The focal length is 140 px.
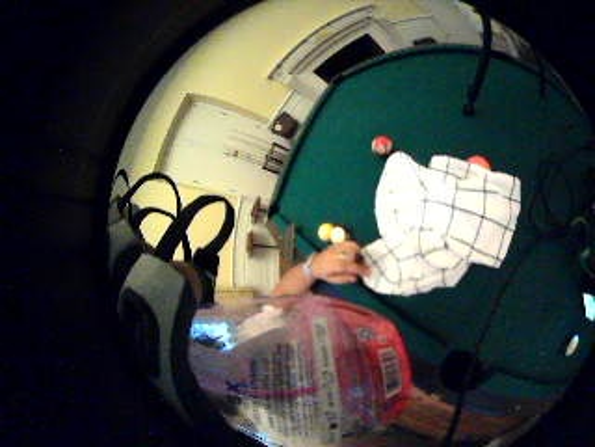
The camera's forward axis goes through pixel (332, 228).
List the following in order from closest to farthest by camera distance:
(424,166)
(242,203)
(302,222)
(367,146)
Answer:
(424,166) → (367,146) → (302,222) → (242,203)

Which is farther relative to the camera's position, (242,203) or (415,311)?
(242,203)

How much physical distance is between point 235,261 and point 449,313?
303.9 centimetres

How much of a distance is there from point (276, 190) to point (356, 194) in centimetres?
68.4

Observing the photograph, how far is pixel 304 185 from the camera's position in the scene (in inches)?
27.52

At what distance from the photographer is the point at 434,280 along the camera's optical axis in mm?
226

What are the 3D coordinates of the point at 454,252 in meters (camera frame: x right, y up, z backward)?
(0.210, -0.041, -0.192)

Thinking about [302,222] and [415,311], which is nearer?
[415,311]

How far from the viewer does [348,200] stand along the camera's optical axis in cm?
45.2

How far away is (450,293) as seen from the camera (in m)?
0.207

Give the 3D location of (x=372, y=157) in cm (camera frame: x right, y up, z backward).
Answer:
(12.4, 22.4, -40.4)

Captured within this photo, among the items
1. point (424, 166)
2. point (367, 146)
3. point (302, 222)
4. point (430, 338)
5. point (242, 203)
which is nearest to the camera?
point (430, 338)

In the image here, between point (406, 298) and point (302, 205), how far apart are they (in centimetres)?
57.5

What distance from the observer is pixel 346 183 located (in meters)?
0.469

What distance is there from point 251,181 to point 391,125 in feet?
9.950

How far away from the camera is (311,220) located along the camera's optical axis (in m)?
0.590

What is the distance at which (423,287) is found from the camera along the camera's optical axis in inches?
9.62

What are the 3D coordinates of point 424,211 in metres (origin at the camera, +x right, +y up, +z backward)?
(0.173, 0.033, -0.236)

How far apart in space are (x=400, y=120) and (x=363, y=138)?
149 millimetres

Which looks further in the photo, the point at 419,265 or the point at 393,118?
the point at 393,118

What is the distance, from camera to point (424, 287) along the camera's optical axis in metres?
0.242

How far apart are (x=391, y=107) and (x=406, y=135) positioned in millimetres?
169

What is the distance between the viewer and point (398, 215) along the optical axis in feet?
1.021
